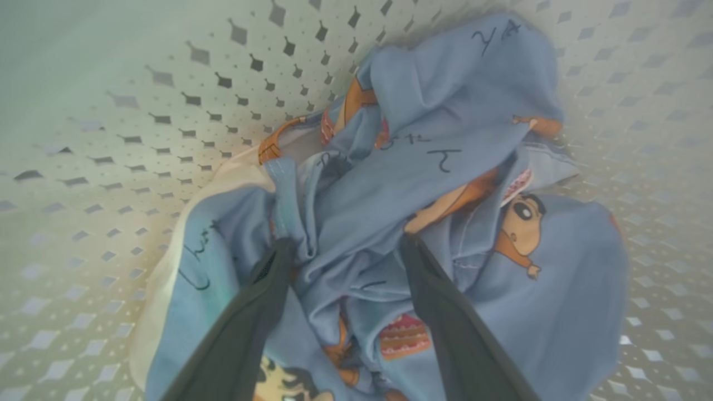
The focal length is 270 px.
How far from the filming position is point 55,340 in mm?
93

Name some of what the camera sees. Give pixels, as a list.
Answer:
- clothes [445,138]

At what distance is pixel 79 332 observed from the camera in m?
0.101
